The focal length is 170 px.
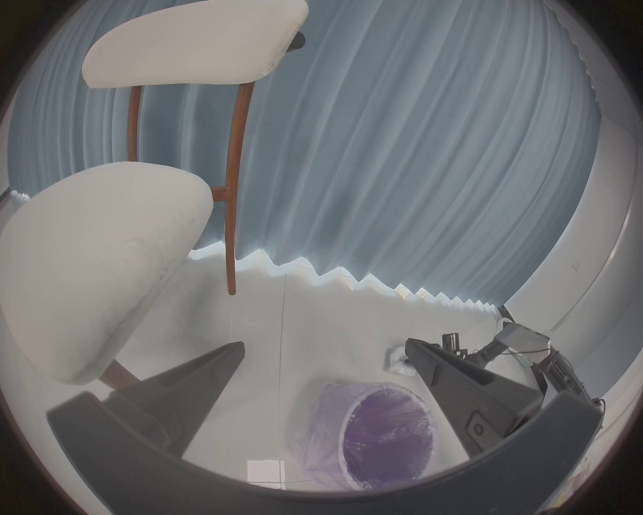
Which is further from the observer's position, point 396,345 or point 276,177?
point 396,345

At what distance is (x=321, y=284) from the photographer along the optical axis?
807mm

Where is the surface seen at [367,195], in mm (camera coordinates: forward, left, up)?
(562, -157, 212)

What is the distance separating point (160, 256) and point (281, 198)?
0.526 meters

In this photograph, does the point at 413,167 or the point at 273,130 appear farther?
the point at 413,167

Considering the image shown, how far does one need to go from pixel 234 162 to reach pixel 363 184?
0.398m

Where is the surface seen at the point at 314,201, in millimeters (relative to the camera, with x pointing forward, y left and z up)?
(622, 26, 208)

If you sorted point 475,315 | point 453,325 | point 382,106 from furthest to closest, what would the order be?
point 475,315
point 453,325
point 382,106

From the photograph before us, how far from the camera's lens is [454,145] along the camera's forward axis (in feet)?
1.556

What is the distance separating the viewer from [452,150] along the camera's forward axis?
0.507 m

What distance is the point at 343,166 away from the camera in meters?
0.583

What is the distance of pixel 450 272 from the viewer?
0.922 meters

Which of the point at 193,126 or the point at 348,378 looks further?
the point at 348,378

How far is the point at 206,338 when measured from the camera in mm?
439

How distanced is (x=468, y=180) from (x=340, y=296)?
0.758 m

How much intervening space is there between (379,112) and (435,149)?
242 mm

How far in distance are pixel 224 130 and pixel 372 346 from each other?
93.9 centimetres

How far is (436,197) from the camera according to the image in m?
0.648

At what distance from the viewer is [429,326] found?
836 mm

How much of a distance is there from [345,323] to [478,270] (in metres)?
0.986

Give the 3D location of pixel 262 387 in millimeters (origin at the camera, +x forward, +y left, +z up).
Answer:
(404, 165, -362)

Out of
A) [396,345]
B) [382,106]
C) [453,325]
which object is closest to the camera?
[382,106]

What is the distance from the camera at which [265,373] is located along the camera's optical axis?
437 mm
